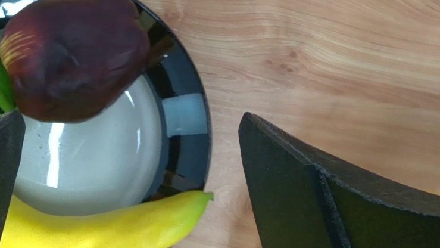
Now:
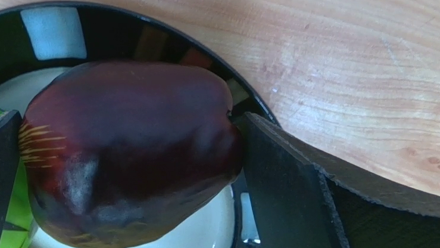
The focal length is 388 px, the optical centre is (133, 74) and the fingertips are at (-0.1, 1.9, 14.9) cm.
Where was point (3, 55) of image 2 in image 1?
out of view
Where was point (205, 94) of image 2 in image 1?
[118, 4]
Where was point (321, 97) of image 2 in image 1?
[206, 31]
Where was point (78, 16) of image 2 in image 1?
out of view
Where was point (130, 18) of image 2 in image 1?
out of view
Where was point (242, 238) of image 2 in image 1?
[167, 135]
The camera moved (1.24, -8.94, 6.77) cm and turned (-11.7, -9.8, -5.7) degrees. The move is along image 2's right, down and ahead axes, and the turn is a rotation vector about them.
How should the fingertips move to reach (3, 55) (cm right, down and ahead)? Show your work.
In image 1: out of view, so can't triangulate
Estimated depth ≈ 18.8 cm
Right of the camera = (x − centre x) × depth ÷ focal length = (3 − 133) × 18.8 ÷ 388 = -6.3 cm
Down from the camera = (y − centre y) × depth ÷ focal length = (55 − 74) × 18.8 ÷ 388 = -0.9 cm
Offset = (right, down, depth) − fingertips = (-6.3, -0.9, 18.8) − (-0.1, 1.9, 14.9) = (-6.2, -2.8, 3.9) cm
Would the fingertips close on that exact spot? no
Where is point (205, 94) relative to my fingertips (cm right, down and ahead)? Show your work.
In image 1: (118, 4)
Lens distortion: small
Without the rotation = (118, 4) rotated by (11.7, 9.8, 5.7) degrees = (198, -81)
Disparity in y = -81 − 94 = -175 px
Pixels from centre = -81 − 74 = -155 px
Depth = (focal length × move down − pixels from centre × move ahead) ÷ disparity = (388 × (-8.94) − (-155) × 6.77) ÷ (-175) = (-3468.72 − (-1049.35)) ÷ (-175) = -2419.37 ÷ (-175) = 13.8 cm
Right of the camera = (x − centre x) × depth ÷ focal length = (205 − 133) × 13.8 ÷ 388 = 2.6 cm
Down from the camera = (y − centre y) × depth ÷ focal length = (94 − 74) × 13.8 ÷ 388 = 0.7 cm
Offset = (right, down, depth) − fingertips = (2.6, 0.7, 13.8) − (-0.1, 1.9, 14.9) = (2.7, -1.2, -1.1) cm
Would the fingertips close on that exact spot? maybe
